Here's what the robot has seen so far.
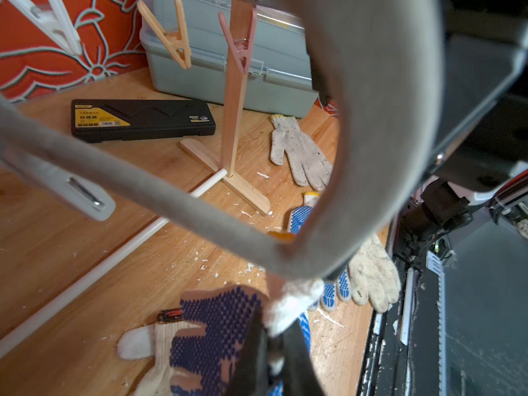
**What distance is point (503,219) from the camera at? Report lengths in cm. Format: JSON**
{"answer_cm": 64.3}

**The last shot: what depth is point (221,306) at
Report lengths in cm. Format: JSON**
{"answer_cm": 12.6}

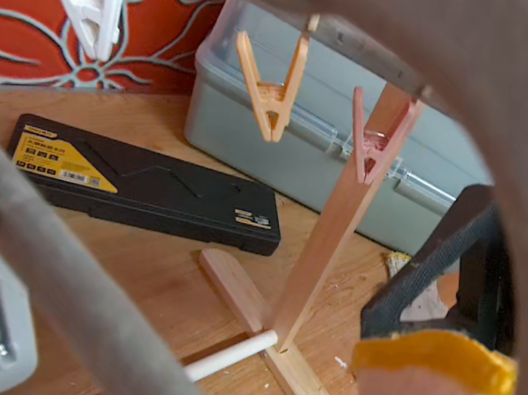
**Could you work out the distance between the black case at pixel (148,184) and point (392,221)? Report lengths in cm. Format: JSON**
{"answer_cm": 29.0}

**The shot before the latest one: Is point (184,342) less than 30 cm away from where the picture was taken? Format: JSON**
{"answer": true}

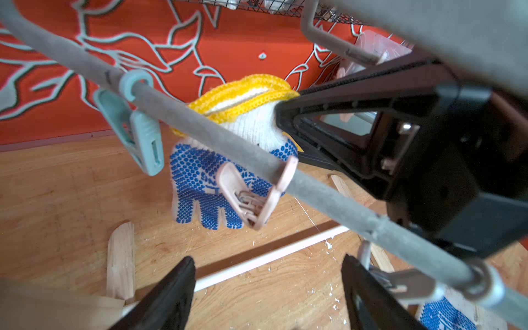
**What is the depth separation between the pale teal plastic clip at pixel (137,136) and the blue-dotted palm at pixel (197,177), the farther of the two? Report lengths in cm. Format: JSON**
{"answer_cm": 3.9}

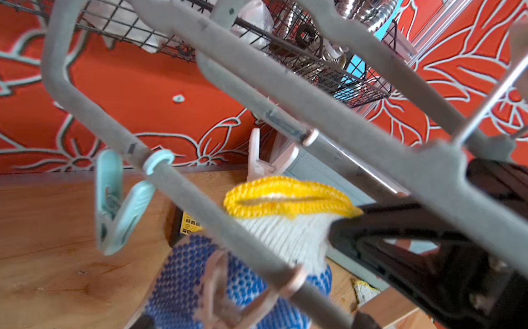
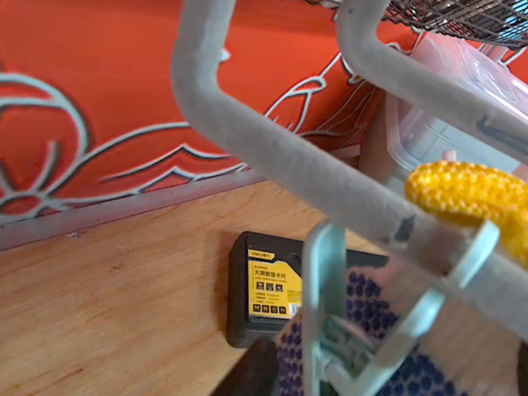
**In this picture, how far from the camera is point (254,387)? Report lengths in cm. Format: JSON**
{"answer_cm": 9.0}

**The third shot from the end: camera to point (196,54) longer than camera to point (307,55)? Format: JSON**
{"answer": false}

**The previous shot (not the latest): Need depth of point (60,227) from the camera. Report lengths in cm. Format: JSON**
{"answer_cm": 32.4}

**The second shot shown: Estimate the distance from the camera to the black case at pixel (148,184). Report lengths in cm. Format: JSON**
{"answer_cm": 53.3}

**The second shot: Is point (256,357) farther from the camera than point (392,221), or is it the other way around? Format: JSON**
{"answer": "point (392,221)"}

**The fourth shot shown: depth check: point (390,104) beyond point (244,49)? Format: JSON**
{"answer": true}

